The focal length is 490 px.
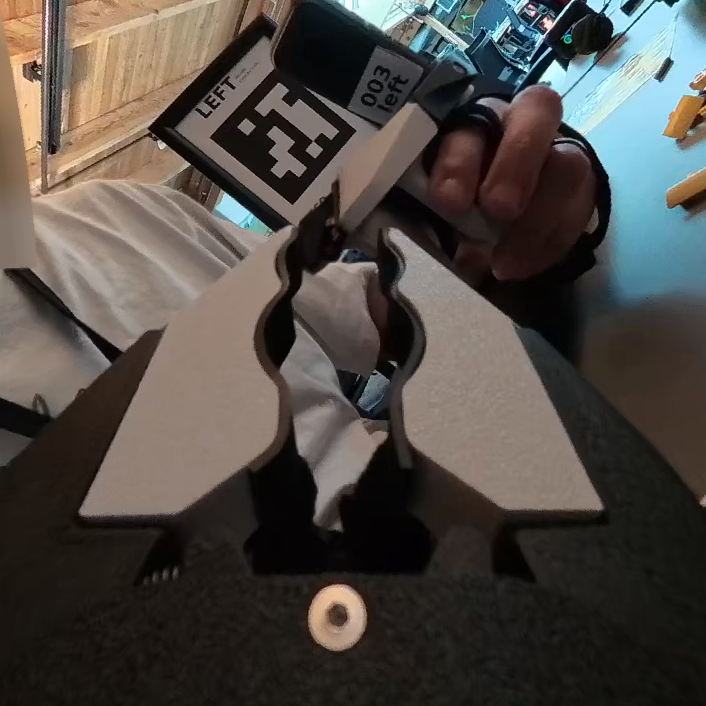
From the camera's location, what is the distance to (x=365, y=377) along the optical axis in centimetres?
48.3

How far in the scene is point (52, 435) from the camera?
0.248 ft

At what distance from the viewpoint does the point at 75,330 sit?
31.8 cm

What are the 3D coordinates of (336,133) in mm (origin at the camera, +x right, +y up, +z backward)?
(-26, 332, -672)

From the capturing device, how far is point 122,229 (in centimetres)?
38.6

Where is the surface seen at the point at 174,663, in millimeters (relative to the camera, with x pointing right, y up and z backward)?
(-17, -28, -51)

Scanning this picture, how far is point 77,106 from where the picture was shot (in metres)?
3.836

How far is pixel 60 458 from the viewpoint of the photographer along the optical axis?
0.073 metres

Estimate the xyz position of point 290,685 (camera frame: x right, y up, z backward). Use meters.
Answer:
(-0.006, -0.030, -0.050)

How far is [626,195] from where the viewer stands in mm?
295

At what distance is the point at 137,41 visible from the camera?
12.736 feet

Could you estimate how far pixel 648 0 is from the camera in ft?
1.819
